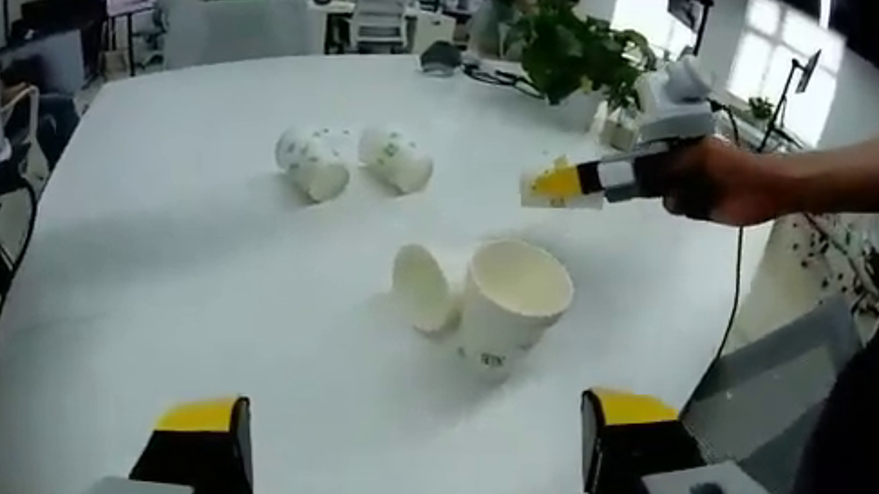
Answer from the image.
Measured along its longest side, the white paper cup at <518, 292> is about 93 millimetres.
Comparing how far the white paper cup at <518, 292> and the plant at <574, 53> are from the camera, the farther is the plant.
